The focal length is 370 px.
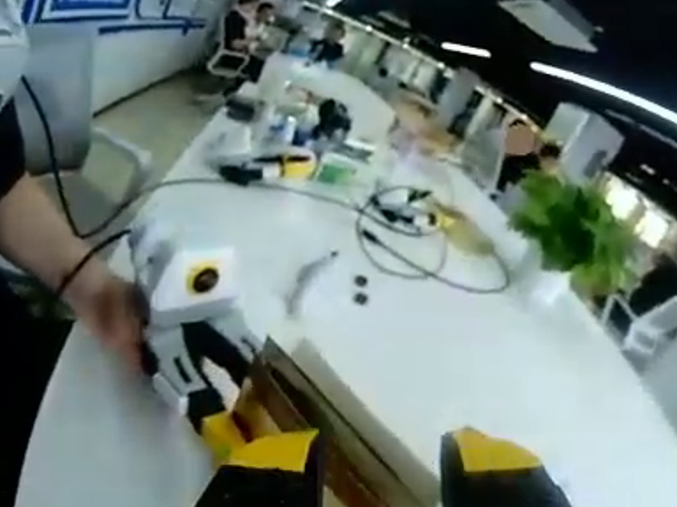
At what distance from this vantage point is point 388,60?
492.1 cm

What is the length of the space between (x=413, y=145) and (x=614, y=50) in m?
3.262

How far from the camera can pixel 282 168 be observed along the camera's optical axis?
718 mm

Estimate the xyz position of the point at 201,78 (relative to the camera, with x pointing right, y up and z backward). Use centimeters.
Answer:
(-185.0, 231.1, -434.1)

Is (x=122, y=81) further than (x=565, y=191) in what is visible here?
Yes

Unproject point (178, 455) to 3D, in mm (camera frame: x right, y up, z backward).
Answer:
(-137, -164, -257)

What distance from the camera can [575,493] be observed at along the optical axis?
35.9 centimetres

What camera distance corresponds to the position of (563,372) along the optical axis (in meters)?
0.615

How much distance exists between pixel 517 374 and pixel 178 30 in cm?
445.8

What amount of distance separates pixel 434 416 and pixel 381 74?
5.443 metres

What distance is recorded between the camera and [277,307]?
18.34 inches

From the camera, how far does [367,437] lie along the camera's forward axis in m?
0.162

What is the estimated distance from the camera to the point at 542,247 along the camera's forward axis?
75.9 cm

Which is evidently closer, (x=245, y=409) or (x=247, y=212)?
(x=245, y=409)

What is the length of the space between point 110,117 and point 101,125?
0.227 metres

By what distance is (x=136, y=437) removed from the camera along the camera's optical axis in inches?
9.90

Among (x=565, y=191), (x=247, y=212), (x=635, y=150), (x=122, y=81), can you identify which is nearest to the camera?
(x=247, y=212)

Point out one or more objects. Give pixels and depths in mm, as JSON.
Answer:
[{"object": "plant", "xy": [572, 227], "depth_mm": 699}]
